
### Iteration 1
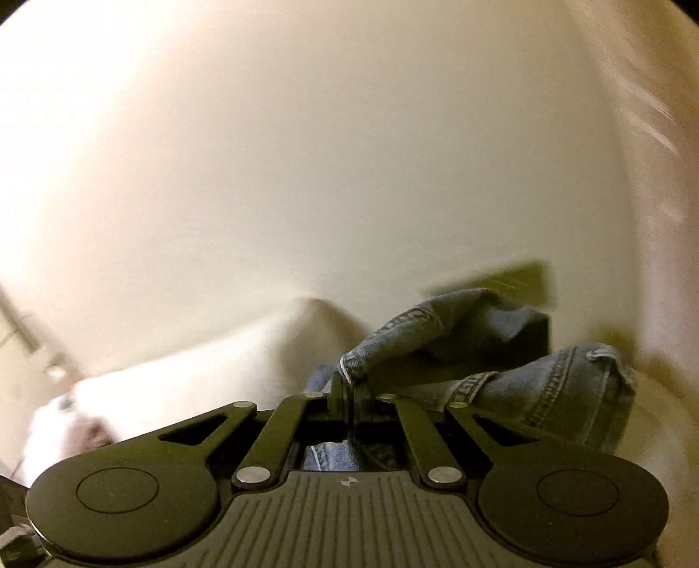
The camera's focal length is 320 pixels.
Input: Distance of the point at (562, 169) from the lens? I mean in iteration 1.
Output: 34.4 cm
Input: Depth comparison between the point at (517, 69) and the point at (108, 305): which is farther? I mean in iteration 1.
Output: The point at (108, 305)

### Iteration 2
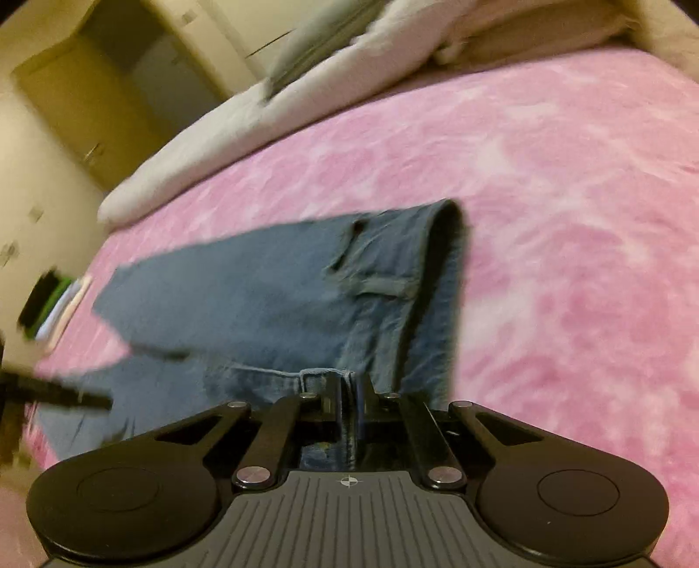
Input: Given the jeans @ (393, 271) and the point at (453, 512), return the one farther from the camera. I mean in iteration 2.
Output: The jeans @ (393, 271)
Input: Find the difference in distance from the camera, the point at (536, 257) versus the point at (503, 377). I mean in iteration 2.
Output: 3.9 cm

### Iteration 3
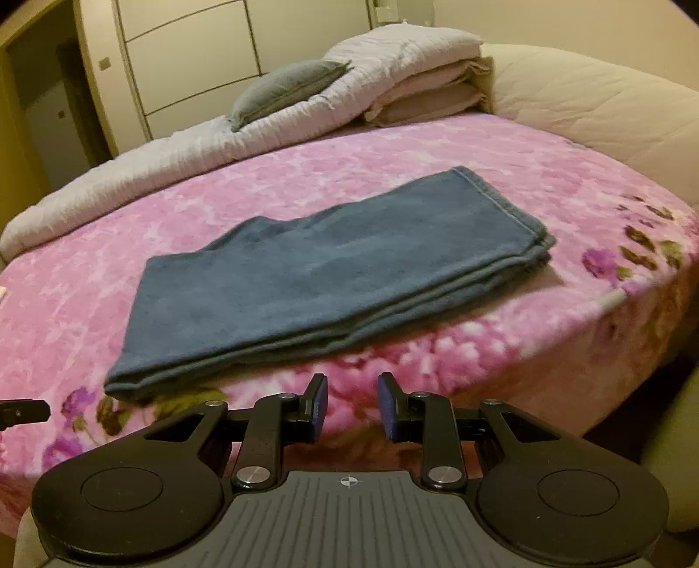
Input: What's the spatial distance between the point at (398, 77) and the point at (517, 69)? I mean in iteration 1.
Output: 15.5 cm

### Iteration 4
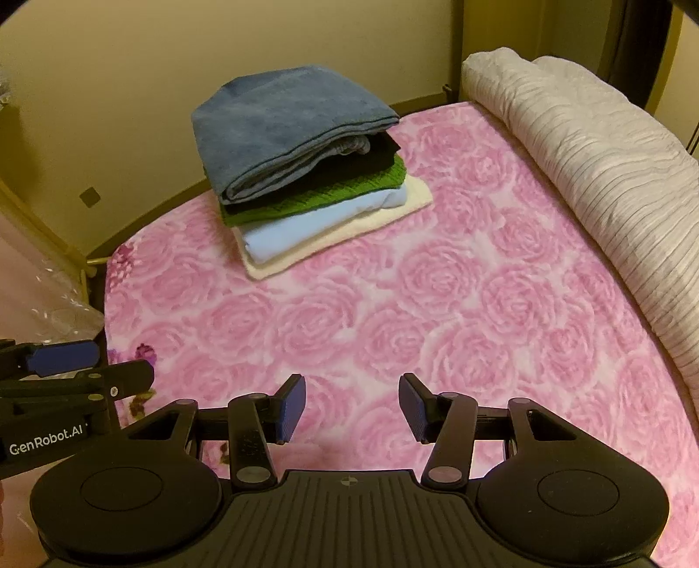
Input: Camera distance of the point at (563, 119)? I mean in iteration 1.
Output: 30.3 cm
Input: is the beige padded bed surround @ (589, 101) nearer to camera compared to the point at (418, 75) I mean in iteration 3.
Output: Yep
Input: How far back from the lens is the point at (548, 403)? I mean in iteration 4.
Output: 37.3 cm
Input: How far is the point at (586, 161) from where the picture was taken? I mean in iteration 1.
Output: 32.3 cm
